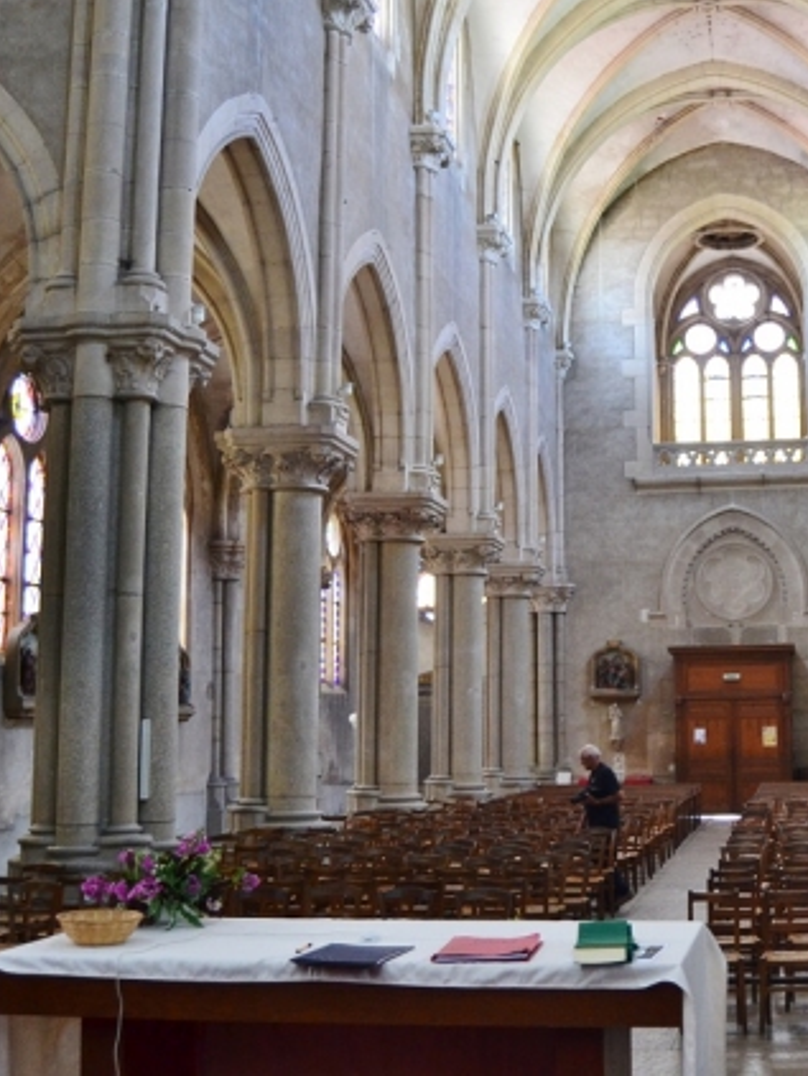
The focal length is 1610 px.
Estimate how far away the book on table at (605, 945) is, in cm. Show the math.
Endpoints: (574, 946), (637, 946)
True size: about 23.9 cm
Size in the image = 637 - 574 = 63 px
Distance = focal length * true size / size in the image = 1610 * 23.9 / 63 = 610.8 cm
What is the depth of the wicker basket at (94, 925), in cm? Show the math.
Endpoints: (56, 917), (142, 917)
True size: about 35.1 cm
Size in the image = 142 - 56 = 86 px
Distance = focal length * true size / size in the image = 1610 * 35.1 / 86 = 657.1 cm
